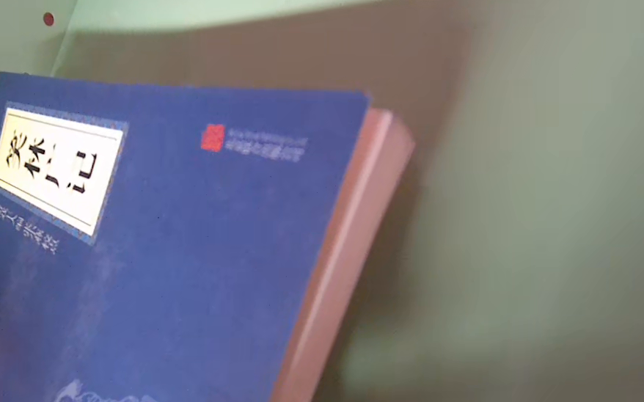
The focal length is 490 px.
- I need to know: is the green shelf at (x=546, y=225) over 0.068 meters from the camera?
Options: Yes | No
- Yes
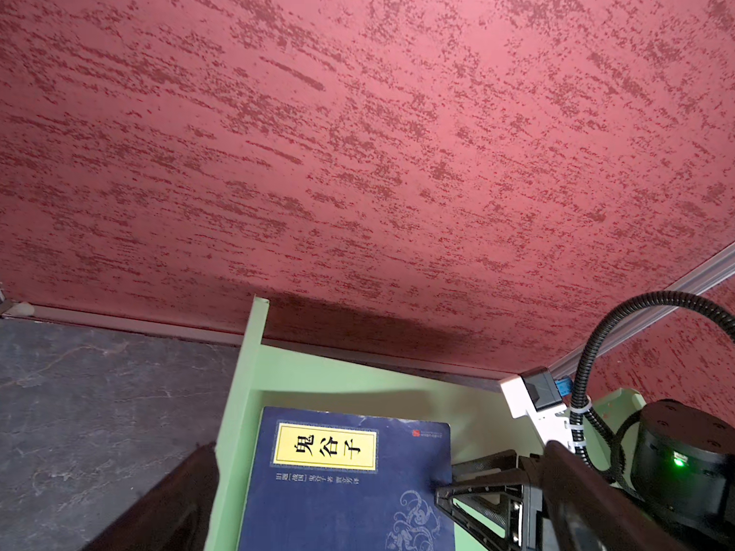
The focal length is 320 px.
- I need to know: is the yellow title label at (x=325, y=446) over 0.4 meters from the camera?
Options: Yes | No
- No
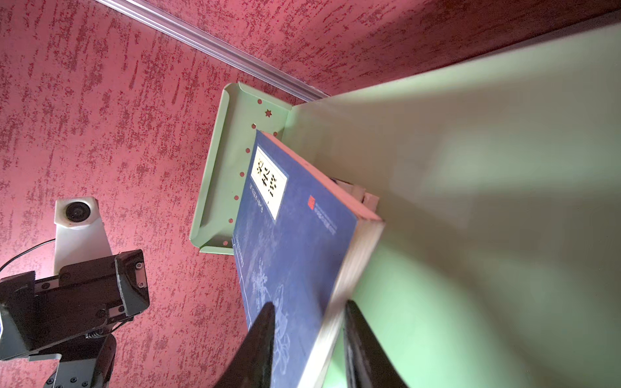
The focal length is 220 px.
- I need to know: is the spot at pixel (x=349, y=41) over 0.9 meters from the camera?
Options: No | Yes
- No
